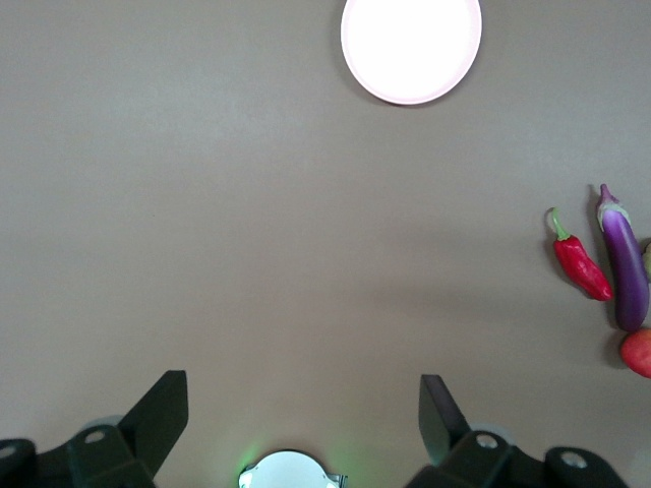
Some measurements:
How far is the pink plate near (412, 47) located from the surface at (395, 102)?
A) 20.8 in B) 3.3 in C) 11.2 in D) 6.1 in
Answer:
B
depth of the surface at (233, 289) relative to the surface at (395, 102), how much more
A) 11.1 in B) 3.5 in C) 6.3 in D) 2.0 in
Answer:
B
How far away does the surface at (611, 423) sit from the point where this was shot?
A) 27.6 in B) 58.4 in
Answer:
A
